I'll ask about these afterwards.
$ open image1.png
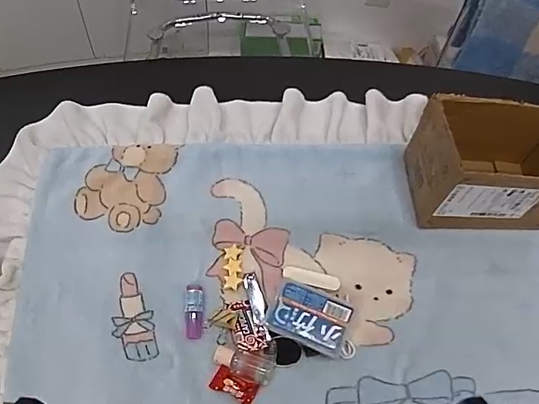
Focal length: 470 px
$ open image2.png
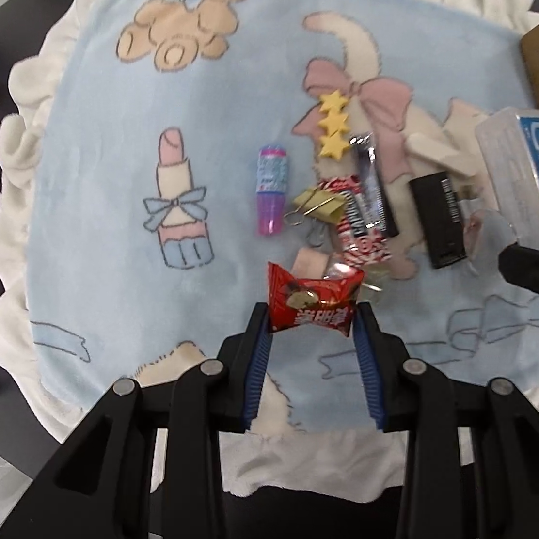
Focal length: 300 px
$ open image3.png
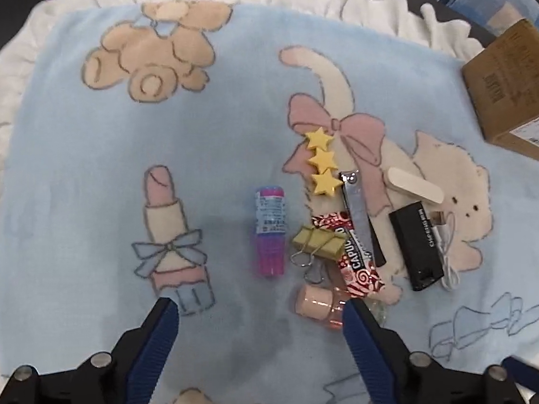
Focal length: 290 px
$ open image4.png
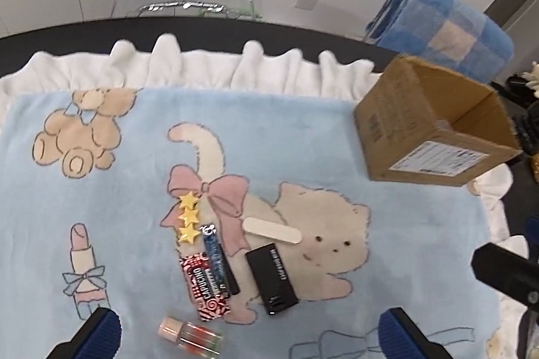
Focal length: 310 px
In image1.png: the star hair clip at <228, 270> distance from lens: 46.6 cm
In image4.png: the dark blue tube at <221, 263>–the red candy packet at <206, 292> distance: 3.0 cm
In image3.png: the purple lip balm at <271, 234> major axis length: 5.3 cm
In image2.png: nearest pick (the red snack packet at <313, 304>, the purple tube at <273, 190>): The red snack packet
